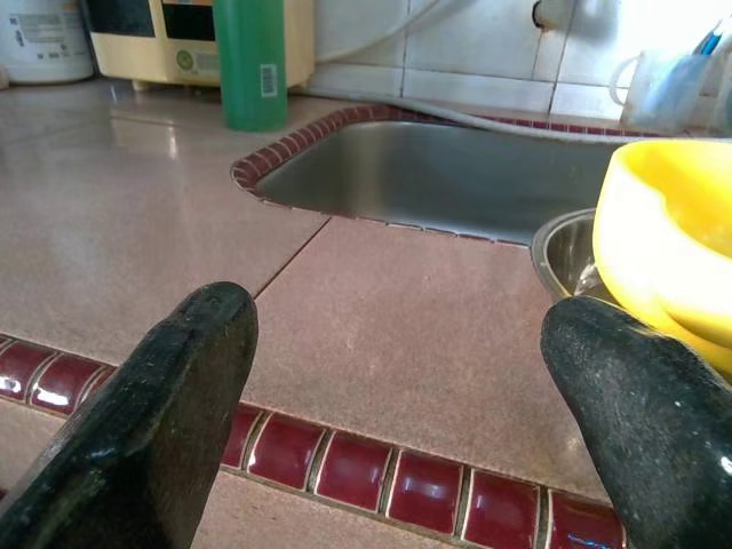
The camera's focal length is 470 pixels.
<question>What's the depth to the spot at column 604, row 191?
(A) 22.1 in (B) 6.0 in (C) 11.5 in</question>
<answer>(B)</answer>
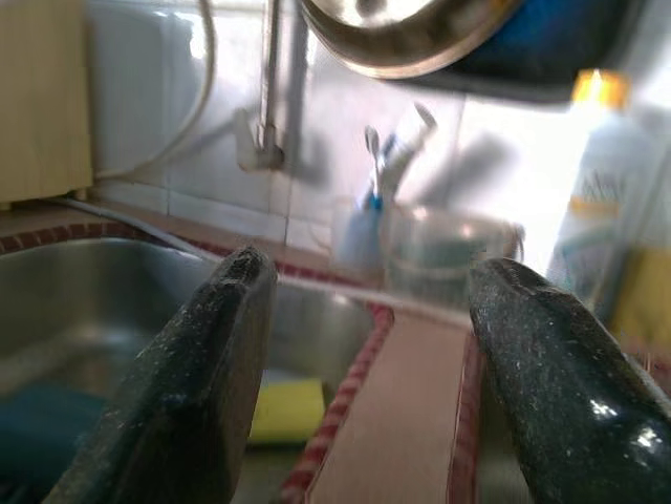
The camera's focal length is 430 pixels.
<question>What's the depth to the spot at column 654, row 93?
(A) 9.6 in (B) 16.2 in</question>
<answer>(B)</answer>
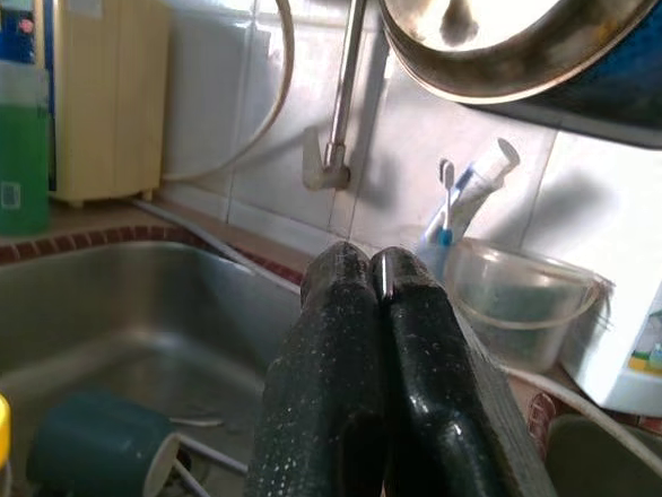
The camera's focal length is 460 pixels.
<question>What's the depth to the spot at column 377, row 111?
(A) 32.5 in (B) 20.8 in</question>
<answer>(B)</answer>
